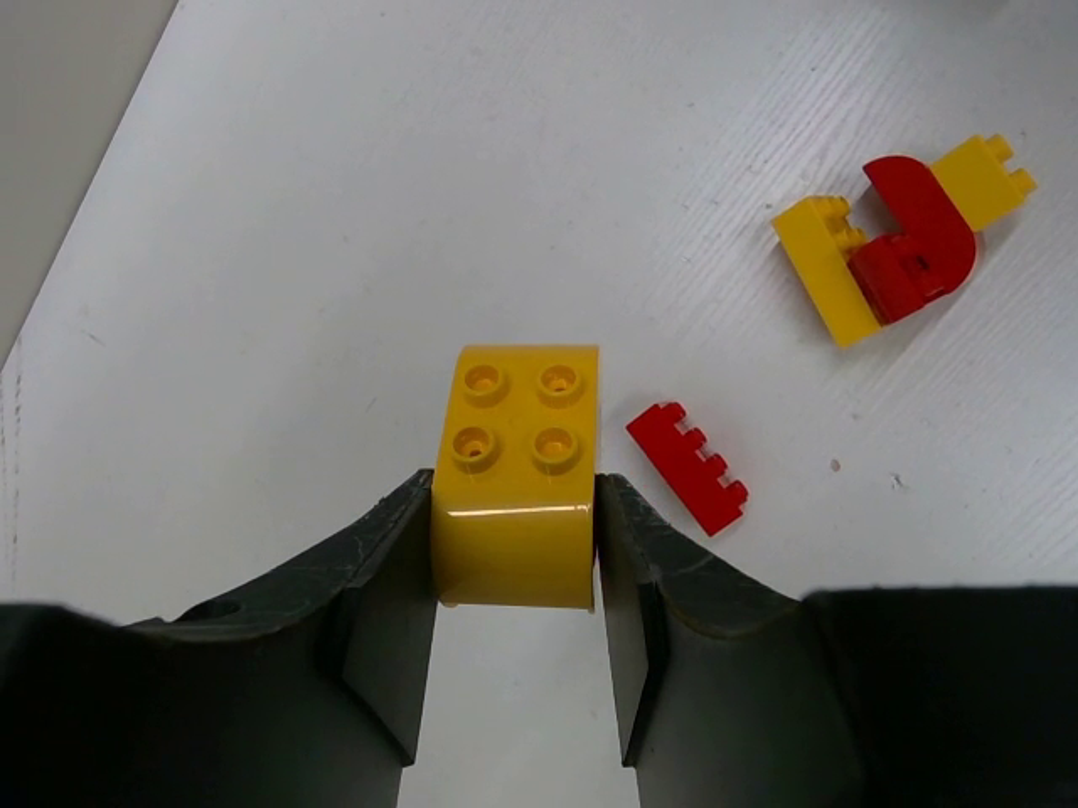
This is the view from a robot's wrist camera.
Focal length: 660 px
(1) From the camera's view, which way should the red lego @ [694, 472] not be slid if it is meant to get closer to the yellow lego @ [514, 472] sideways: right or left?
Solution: right
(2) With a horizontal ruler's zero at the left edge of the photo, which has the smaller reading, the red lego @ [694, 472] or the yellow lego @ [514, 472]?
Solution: the yellow lego
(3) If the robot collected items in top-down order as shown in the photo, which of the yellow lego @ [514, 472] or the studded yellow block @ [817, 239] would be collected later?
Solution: the yellow lego
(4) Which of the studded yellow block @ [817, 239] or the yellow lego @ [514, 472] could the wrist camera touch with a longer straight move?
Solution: the studded yellow block
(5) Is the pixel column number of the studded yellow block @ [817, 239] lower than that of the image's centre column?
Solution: no
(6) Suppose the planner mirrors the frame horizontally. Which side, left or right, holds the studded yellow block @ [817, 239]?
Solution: left
